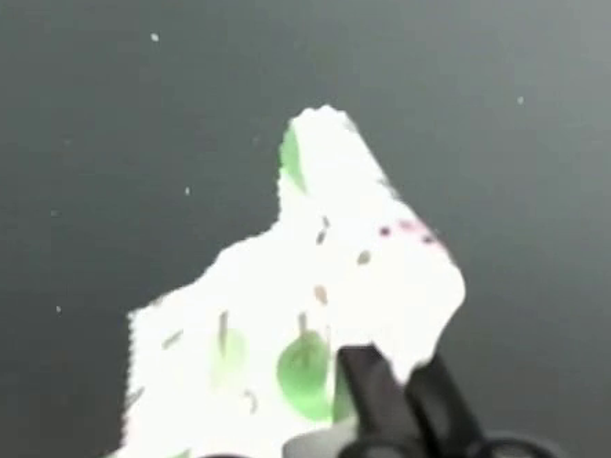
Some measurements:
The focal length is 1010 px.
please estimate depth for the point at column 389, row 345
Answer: The point at column 389, row 345 has a depth from the camera of 16.5 centimetres.
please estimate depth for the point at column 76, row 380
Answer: The point at column 76, row 380 has a depth from the camera of 41.7 centimetres.
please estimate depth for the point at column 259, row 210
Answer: The point at column 259, row 210 has a depth from the camera of 41.0 centimetres.
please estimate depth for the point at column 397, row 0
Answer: The point at column 397, row 0 has a depth from the camera of 39.7 centimetres.
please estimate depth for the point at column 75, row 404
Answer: The point at column 75, row 404 has a depth from the camera of 42.0 centimetres.
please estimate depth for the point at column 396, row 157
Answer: The point at column 396, row 157 has a depth from the camera of 41.2 centimetres.
